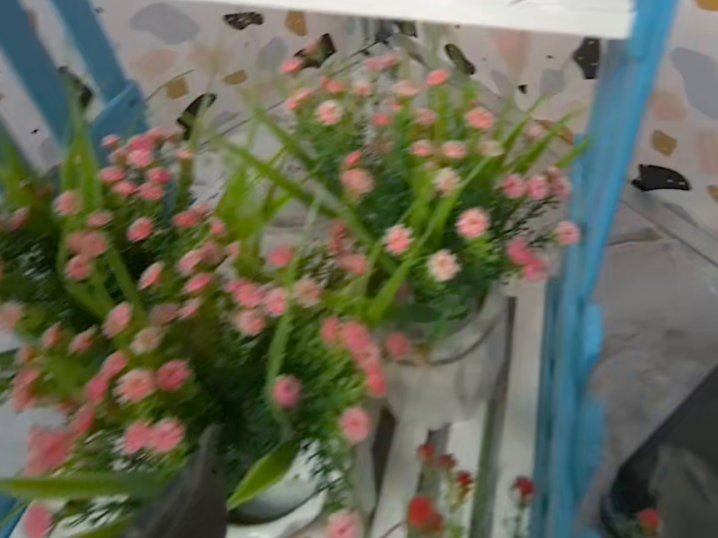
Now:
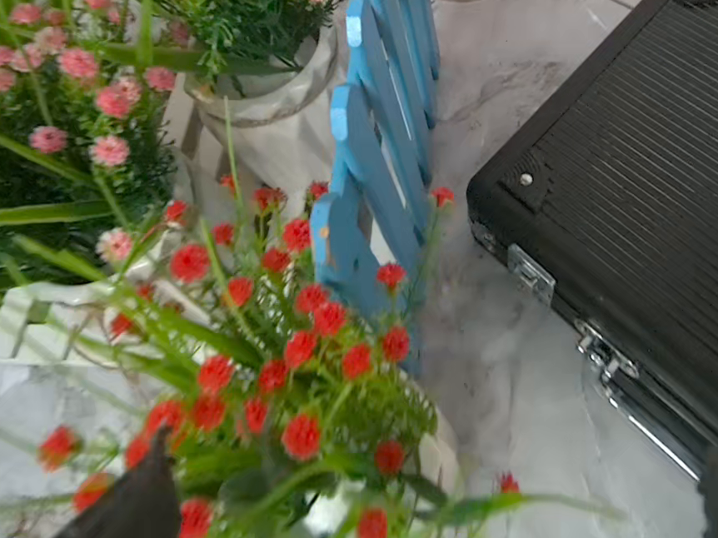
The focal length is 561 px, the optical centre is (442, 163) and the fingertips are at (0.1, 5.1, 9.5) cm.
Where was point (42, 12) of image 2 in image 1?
[292, 255]
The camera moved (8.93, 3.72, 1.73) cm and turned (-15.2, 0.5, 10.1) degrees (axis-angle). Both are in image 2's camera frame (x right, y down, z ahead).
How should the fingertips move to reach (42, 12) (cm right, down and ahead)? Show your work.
Match in image 1: (292, 255)
Lens distortion: small
Without the rotation = (292, 255) rotated by (15.2, -0.5, -10.1) degrees = (294, 131)
Shift in x = 294 - 42 = 252 px
Pixels from centre = 294 - 442 = -148 px
Depth = (focal length · move right - pixels from centre · move ahead) / shift = (561 · 8.93 - (-148) · 1.73) / 252 = (5009.73 - (-256.04)) / 252 = 5265.77 / 252 = 20.9 cm
Right of the camera ≈ -14.9 cm
Down from the camera ≈ -5.2 cm
From the fingertips = (right, down, depth) - fingertips = (-14.9, -5.2, 20.9) - (0.1, 5.1, 9.5) = (-15.0, -10.3, 11.4) cm
Is that point where the fingertips would close? no
